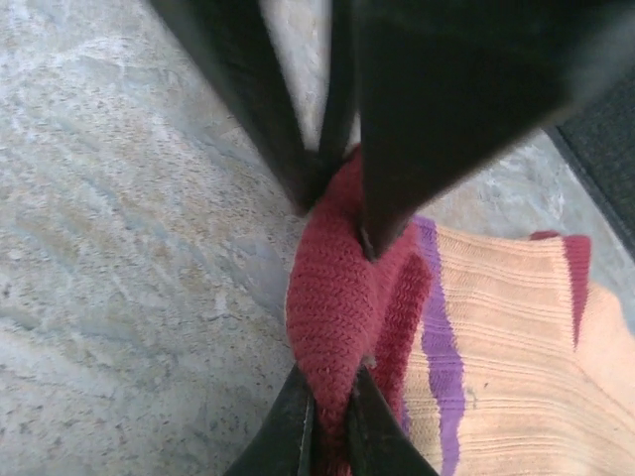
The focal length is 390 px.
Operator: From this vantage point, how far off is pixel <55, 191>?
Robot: About 9.2 cm.
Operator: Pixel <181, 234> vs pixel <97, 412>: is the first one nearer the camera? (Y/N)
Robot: N
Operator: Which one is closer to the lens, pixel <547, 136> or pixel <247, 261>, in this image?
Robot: I'd say pixel <247, 261>.
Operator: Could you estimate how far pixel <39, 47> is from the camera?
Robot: 10.4 cm, roughly.
